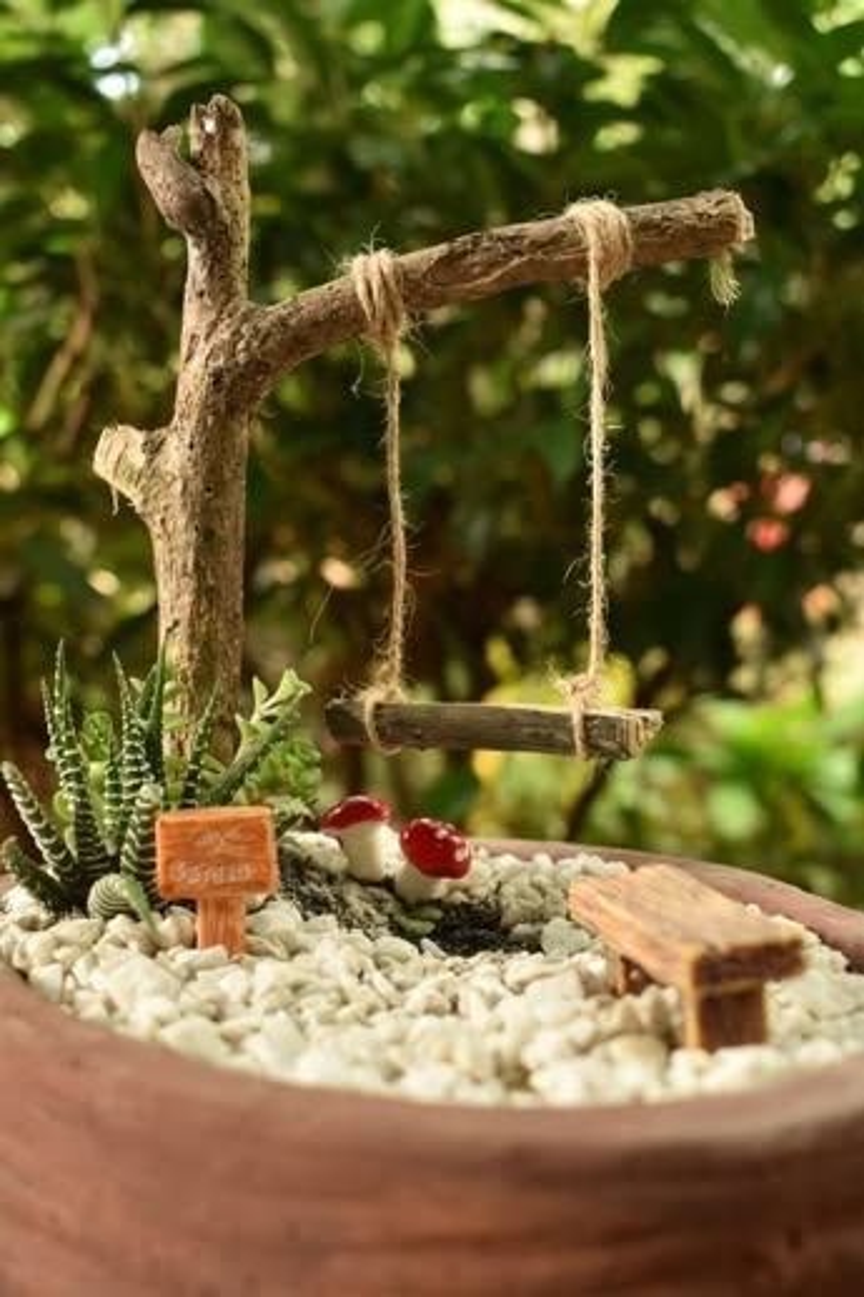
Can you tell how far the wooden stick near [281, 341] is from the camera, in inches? 25.8 in
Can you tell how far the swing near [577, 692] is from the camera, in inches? 25.0 in
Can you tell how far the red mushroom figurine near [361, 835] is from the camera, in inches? 27.1 in
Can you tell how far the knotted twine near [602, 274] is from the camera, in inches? 24.9 in
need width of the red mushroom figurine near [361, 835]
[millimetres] 18 mm
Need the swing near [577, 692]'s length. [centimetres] 13.9 cm
